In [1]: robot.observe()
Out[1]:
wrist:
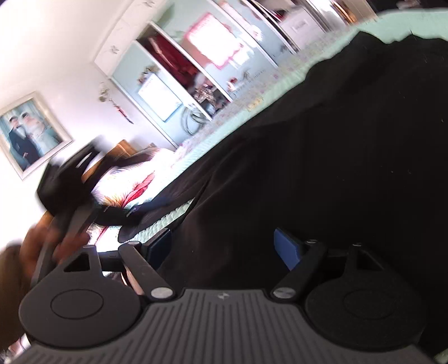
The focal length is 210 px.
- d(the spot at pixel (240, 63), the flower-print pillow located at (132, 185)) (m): 1.7
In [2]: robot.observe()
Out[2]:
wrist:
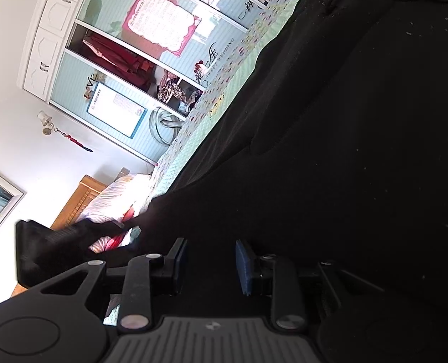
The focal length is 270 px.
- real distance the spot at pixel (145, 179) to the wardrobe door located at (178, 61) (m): 1.1
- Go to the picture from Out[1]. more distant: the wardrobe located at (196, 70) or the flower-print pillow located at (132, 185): wardrobe
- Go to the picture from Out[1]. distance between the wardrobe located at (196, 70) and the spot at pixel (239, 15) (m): 0.9
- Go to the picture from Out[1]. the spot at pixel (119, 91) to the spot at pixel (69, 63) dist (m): 0.9
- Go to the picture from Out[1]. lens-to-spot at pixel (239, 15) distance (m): 1.7
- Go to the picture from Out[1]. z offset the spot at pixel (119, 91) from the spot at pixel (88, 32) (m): 0.8
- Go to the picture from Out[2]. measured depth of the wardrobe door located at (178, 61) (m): 2.2
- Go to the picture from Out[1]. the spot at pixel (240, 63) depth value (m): 2.0
